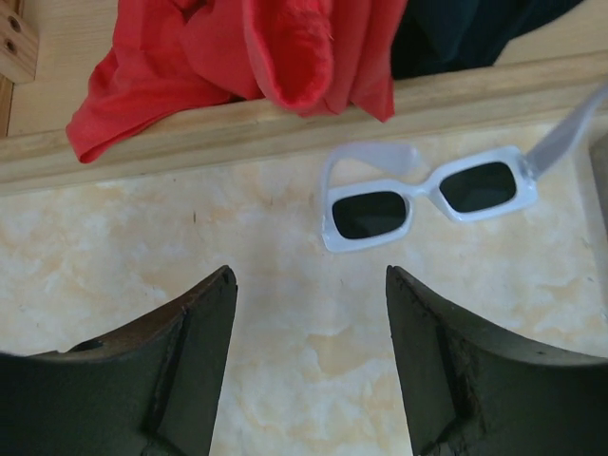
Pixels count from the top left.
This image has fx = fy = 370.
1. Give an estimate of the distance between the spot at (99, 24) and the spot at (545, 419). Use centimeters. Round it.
Roughly 39 centimeters.
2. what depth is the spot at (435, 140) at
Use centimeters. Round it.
It's roughly 27 centimeters from the lens.
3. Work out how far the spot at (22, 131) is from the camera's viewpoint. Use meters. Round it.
Depth: 0.29 meters.
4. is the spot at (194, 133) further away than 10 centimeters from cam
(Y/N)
Y.
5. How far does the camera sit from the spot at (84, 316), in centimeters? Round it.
25 centimeters or so.
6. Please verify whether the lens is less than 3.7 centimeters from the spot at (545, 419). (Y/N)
N.
